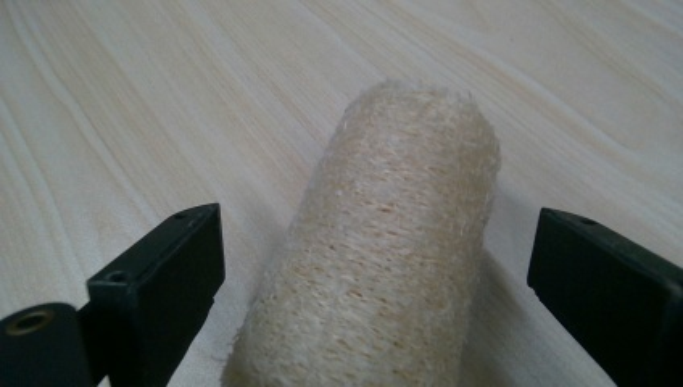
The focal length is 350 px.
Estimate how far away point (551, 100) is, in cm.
13.4
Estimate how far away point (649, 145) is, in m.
0.12
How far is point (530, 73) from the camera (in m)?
0.14
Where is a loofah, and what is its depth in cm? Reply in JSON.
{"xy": [356, 321], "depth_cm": 6.5}
